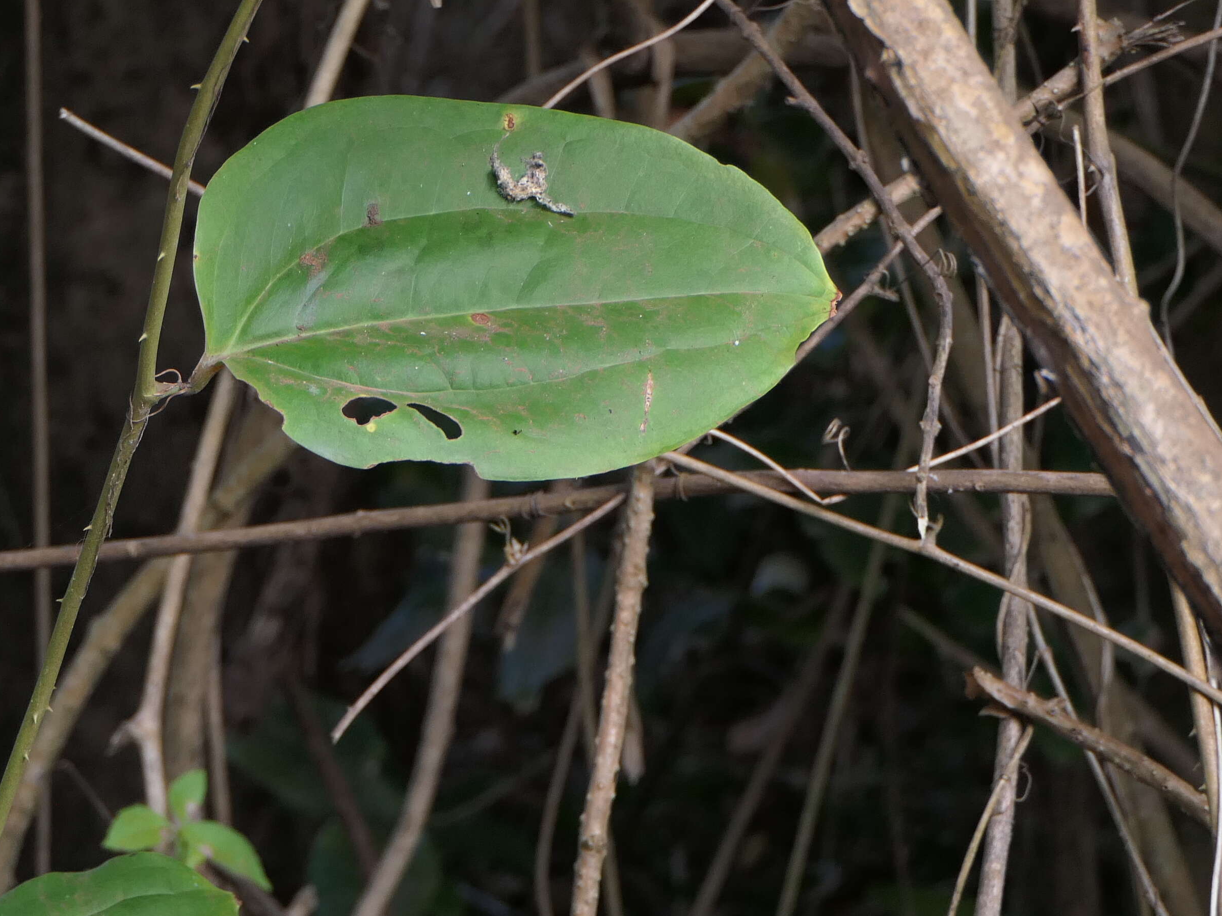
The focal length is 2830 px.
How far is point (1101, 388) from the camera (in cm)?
51.9
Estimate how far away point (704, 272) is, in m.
0.546
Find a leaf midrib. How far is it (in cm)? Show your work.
Pixel: (463, 313)
Edges: (235, 335), (809, 290)
Apparent size = √((809 − 235)² + (335 − 290)²) = 576 px
Actual size ≈ 11.3 cm
Depth = focal length × actual size ÷ apparent size = 2830 × 11.3 ÷ 576 = 55.5 cm
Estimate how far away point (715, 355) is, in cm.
54.2
